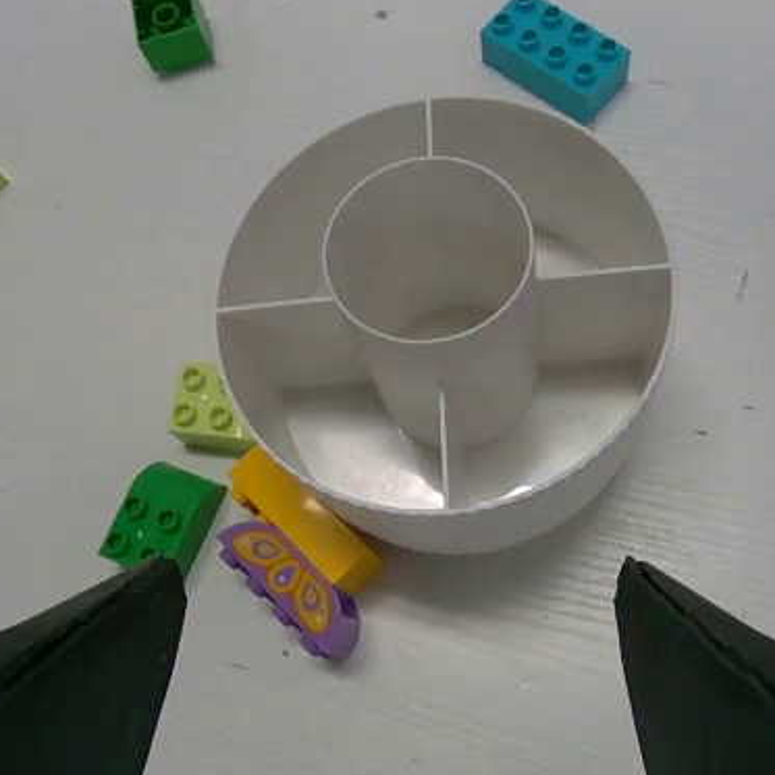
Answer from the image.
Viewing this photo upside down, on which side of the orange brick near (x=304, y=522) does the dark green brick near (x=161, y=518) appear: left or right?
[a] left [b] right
b

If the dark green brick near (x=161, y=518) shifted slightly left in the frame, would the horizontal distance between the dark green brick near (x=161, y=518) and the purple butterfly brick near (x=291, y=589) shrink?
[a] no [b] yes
a

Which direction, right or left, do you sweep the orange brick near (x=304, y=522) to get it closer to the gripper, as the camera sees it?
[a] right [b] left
a

